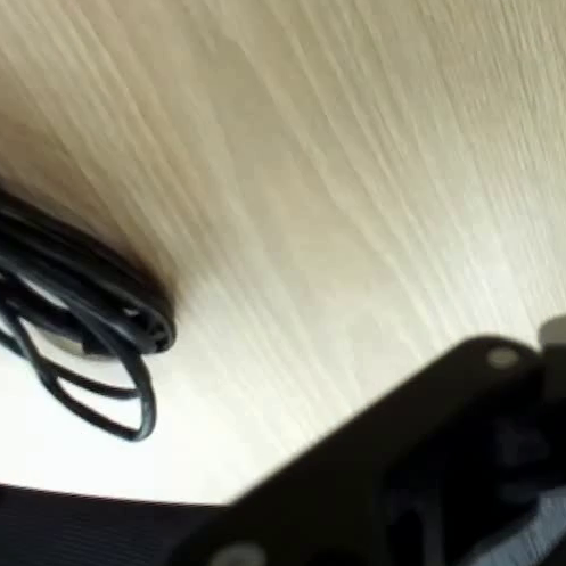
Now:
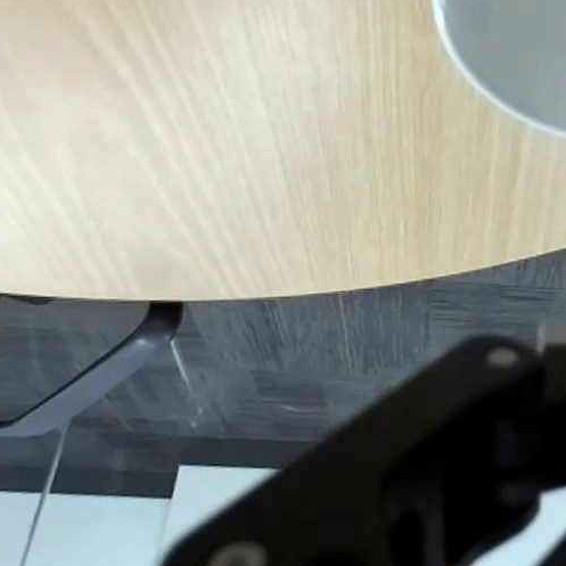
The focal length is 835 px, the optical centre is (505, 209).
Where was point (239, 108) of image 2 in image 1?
[488, 276]
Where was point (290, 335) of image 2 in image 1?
out of view
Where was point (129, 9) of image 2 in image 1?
[390, 201]
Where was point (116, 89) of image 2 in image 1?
[385, 278]
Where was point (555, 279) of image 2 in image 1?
out of view
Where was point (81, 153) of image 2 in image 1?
[360, 347]
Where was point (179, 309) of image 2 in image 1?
hidden
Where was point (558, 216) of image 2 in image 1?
out of view
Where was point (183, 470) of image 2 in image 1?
out of view
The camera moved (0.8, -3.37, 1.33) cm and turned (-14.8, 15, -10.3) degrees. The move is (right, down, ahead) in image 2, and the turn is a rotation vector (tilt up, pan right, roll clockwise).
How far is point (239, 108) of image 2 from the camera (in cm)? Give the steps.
Same point in image 1: (488, 276)
Lens distortion: small
Without the rotation = (488, 276) rotated by (14.8, -15, 10.3) degrees = (269, 32)
Shift in y = 32 − 108 = -76 px
Pixels from centre = 32 − 209 = -177 px
Depth = (focal length × move down − pixels from centre × move ahead) / shift = (835 × (-3.37) − (-177) × 1.33) / (-76) = (-2813.95 − (-235.41)) / (-76) = -2578.54 / (-76) = 33.9 cm
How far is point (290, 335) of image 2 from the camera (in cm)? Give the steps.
Same point in image 1: out of view, so can't triangulate
Depth ≈ 231.0 cm
